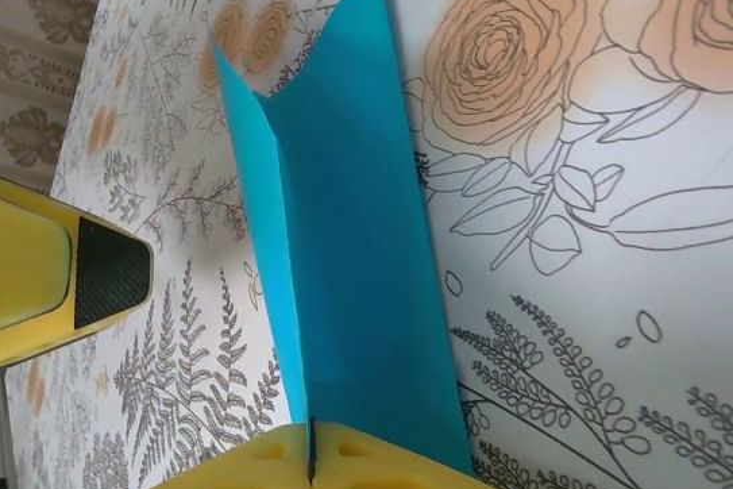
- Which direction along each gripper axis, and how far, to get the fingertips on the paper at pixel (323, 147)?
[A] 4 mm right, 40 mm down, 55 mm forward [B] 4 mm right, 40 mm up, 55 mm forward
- B
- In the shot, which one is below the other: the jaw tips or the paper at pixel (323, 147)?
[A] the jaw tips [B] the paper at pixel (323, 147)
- A
